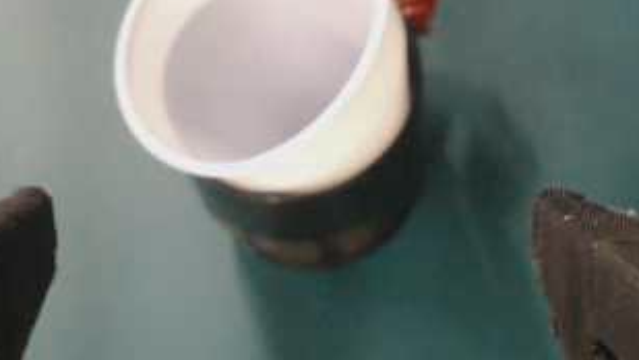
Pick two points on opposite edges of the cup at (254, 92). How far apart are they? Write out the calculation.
Real size ≈ 7.7 cm
Edges: (135, 133), (411, 39)
Apparent size = √((411 − 135)² + (133 − 39)²) = 292 px
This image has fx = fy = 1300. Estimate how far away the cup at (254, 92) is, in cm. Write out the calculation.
Distance from the camera = focal length × real size / apparent size = 1300 × 7.7 / 292 = 34.3 cm
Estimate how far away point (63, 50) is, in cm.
43.2
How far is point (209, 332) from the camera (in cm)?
38.8
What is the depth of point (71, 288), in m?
0.399
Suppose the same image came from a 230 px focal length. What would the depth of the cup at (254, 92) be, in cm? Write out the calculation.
Distance from the camera = focal length × real size / apparent size = 230 × 7.7 / 292 = 6.1 cm
